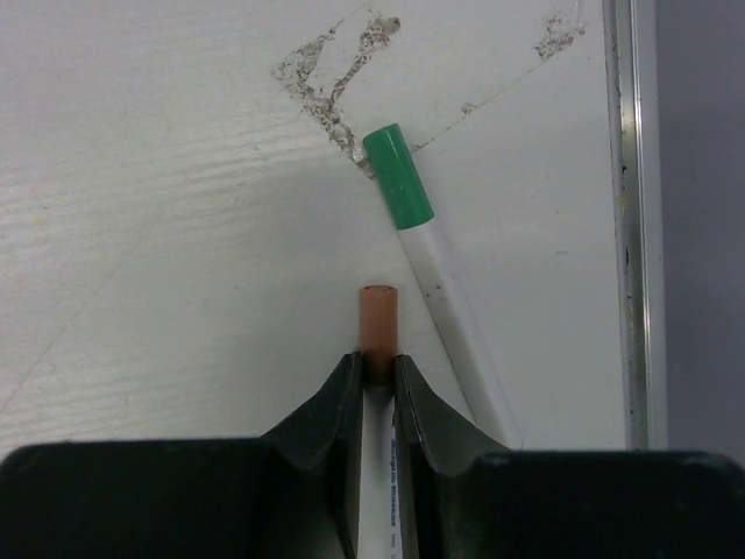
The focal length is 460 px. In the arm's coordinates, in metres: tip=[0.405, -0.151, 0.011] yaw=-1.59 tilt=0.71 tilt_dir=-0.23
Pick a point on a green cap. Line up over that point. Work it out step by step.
Green cap: pixel (389, 156)
Where the gripper would land: (377, 341)
Gap right in the picture: about 0.004 m
Gap up in the picture: about 0.058 m
Picture right, in the arm's axes = (cos(yaw), sin(yaw)) = (cos(-1.59), sin(-1.59)) = (-0.019, -1.000)
Picture up, in the arm's axes = (-sin(yaw), cos(yaw)) = (1.000, -0.019)
Move = gap right * picture right + gap up * picture up = 0.004 * (-0.019, -1.000) + 0.058 * (1.000, -0.019) = (0.058, -0.005) m
Goal = tip + move = (0.405, -0.151) + (0.058, -0.005) = (0.463, -0.156) m
Length of the move = sqrt(0.058^2 + (-0.005)^2) = 0.058 m
Lined up to begin with (within 0.02 m)? 0.058 >= 0.02, so no
